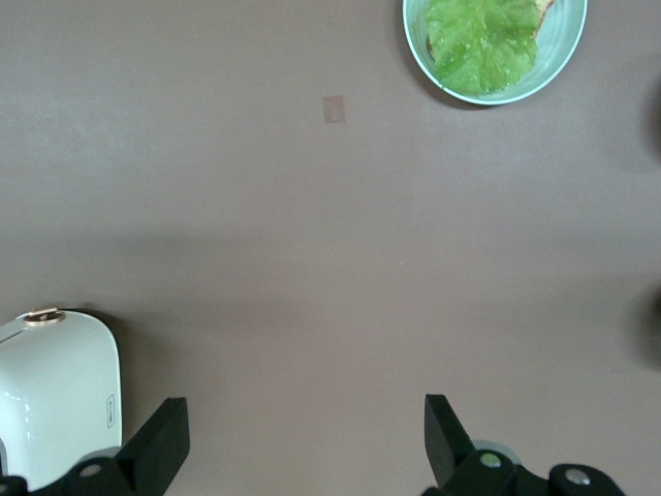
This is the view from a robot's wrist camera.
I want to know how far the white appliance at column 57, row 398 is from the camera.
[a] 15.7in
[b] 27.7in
a
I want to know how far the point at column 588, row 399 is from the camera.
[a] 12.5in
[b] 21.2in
b
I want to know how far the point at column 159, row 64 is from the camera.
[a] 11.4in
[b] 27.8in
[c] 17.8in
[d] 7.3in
c
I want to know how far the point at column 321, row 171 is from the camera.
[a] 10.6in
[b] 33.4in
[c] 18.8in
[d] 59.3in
c
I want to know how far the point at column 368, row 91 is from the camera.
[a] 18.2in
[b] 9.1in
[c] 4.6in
a
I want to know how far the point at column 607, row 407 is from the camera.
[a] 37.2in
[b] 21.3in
b
